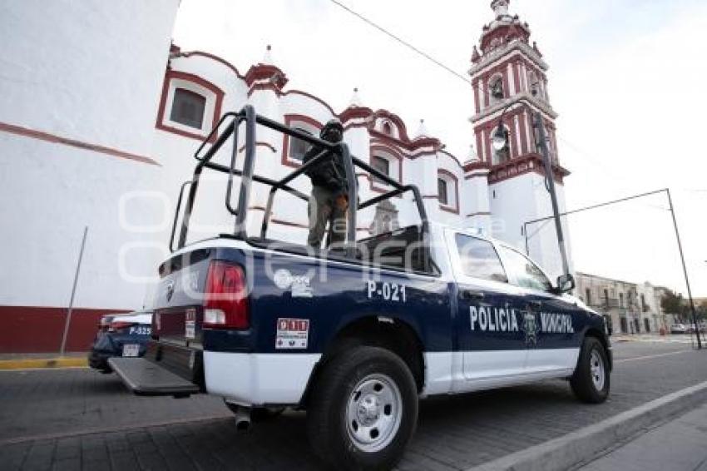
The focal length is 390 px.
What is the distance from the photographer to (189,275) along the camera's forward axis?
2779 millimetres

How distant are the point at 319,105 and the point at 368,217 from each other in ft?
18.0

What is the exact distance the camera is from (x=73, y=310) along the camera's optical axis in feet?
31.2

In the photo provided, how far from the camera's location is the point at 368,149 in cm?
1803

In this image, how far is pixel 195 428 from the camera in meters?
3.57

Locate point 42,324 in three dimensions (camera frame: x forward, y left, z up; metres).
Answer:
(9.03, 7.28, -2.08)

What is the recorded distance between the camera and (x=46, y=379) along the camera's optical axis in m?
6.36

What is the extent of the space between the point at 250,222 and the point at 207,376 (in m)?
10.9

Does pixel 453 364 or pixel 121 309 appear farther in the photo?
pixel 121 309

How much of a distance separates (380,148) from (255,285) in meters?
18.5

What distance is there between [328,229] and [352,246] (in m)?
1.49

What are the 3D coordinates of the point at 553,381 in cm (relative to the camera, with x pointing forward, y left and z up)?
(667, -346, -253)

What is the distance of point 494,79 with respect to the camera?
26.9 meters

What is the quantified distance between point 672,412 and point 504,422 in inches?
98.8

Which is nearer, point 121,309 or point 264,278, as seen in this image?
point 264,278

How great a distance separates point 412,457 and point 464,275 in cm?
162

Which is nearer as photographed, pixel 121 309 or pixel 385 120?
pixel 121 309

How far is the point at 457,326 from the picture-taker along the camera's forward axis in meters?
3.34

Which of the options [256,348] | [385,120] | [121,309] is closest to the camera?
[256,348]

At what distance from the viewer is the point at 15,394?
5.07 m

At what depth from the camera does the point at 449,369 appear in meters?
3.24

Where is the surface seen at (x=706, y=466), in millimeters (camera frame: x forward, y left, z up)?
(3088, -2830, -1850)

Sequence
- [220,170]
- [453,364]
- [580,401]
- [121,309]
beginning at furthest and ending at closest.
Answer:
1. [121,309]
2. [580,401]
3. [220,170]
4. [453,364]
